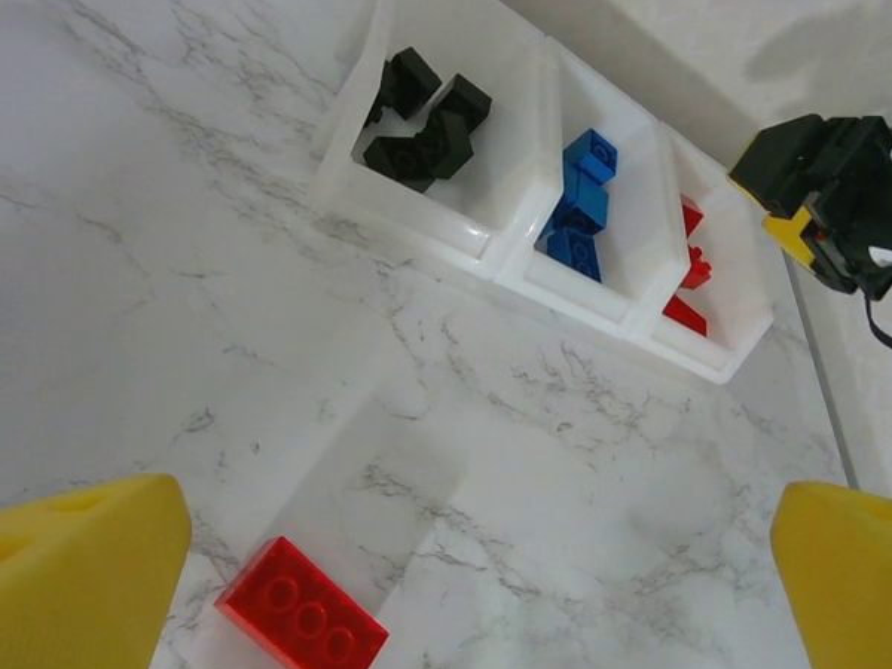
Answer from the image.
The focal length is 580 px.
lateral delta fingertips to the blue brick at (589, 152)
1) 3.2 inches left 2) 3.2 inches right
2)
For the next grasp on the marble at (543, 504), shift left or shift right?
1) right 2) left
1)
the move, not forward, that aims the claw at the red cube at (283, 601)?
1) 3.0 inches right; 5.2 inches up 2) 3.0 inches left; 5.2 inches down 3) 3.0 inches left; 5.2 inches up 4) 3.0 inches right; 5.2 inches down
2)
What's the approach distance from the fingertips to the red cube at (283, 601)?
1) 1.4 inches 2) 0.6 inches 3) 2.9 inches 4) 0.3 inches
3)
what is distance of the blue brick at (589, 152) to the camera
1) 33.4 inches 2) 17.7 inches
2)
depth from camera for the marble at (543, 504)
1) 13.9 inches 2) 21.1 inches
1)
